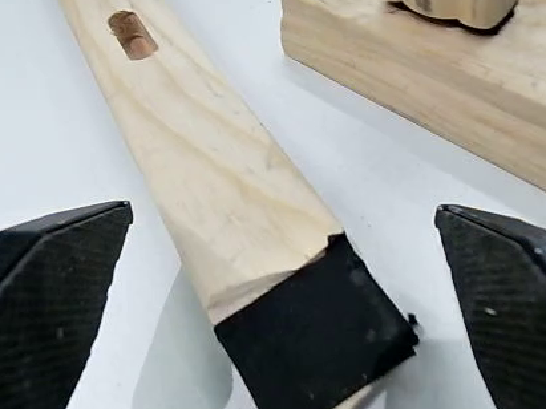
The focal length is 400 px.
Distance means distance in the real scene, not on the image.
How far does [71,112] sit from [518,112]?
152 mm

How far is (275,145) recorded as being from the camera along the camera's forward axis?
0.108 m

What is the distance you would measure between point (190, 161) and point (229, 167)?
0.011 m

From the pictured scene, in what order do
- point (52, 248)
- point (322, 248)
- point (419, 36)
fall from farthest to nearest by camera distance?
point (419, 36)
point (322, 248)
point (52, 248)

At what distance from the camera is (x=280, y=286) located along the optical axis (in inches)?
3.53

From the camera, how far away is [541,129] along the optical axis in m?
0.107

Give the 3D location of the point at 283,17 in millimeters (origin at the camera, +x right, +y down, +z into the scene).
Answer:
(4, -68, 144)

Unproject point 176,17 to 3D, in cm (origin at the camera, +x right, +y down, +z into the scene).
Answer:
(-3.4, -6.6, 14.3)

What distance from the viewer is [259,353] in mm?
85

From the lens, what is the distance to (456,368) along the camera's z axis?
0.312ft

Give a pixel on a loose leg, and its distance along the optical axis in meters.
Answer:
(187,140), 0.112 meters

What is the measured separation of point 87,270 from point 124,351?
3.6 cm

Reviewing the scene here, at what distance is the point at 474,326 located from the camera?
0.078m

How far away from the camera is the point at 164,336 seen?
0.108 m

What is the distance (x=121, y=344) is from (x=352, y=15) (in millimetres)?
117

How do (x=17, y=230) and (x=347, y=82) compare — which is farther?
(x=347, y=82)

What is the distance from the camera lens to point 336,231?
9.3 cm

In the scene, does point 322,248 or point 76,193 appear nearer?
point 322,248
